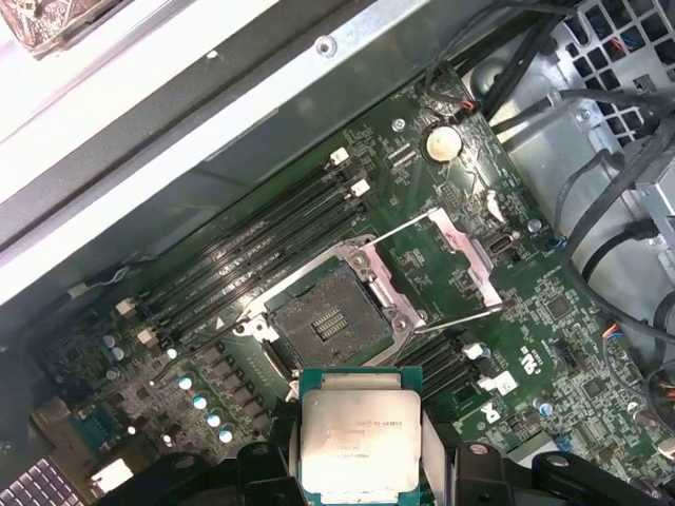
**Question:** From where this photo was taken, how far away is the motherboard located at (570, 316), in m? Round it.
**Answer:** roughly 0.26 m

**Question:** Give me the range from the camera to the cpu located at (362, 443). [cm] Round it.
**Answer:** roughly 15 cm

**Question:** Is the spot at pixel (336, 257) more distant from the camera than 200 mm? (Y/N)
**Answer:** Y

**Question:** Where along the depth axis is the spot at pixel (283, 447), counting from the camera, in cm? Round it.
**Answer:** roughly 12 cm

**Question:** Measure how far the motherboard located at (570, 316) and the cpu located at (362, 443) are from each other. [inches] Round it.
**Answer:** roughly 7 in

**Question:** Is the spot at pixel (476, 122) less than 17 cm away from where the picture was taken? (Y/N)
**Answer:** N

